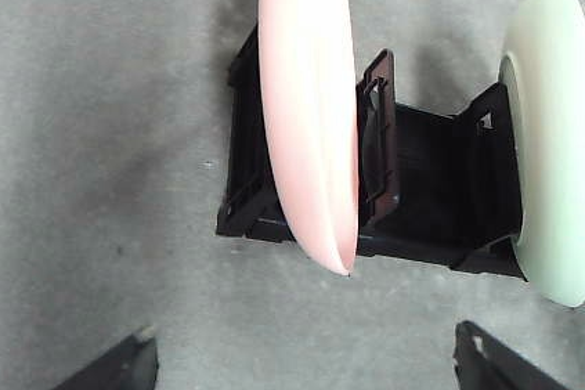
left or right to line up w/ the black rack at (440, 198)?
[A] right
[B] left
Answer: [A] right
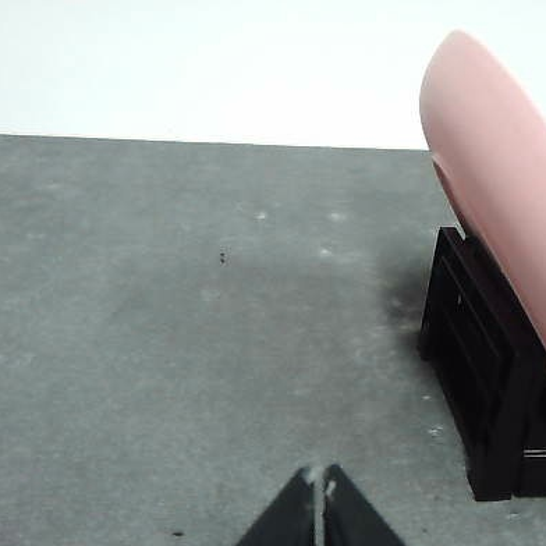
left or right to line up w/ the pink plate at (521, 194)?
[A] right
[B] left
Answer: [A] right
